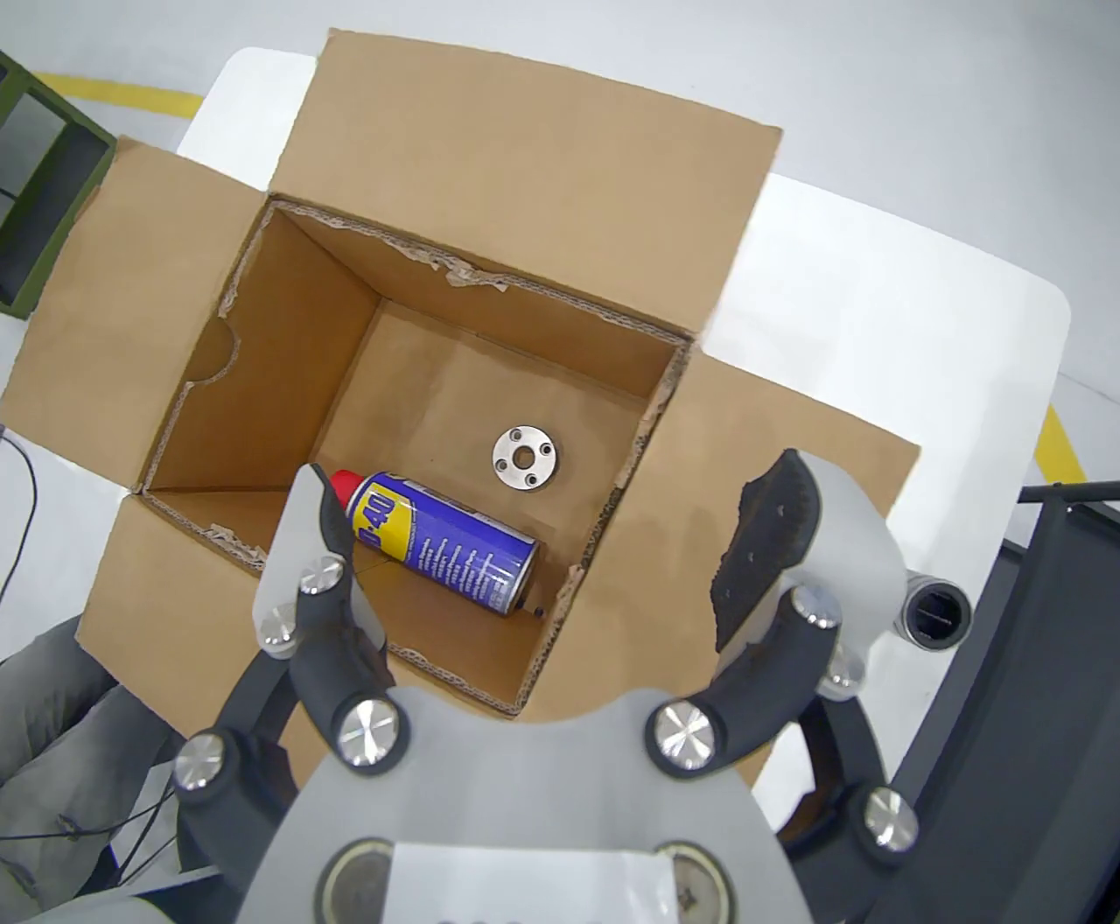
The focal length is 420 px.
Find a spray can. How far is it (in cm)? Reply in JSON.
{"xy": [444, 540], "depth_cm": 33.0}
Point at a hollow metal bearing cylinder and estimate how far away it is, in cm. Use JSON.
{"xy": [522, 451], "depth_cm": 37.7}
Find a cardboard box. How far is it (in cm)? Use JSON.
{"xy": [476, 245], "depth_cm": 24.6}
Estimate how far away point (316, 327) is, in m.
0.36
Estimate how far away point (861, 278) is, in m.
0.36
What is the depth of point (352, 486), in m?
0.36
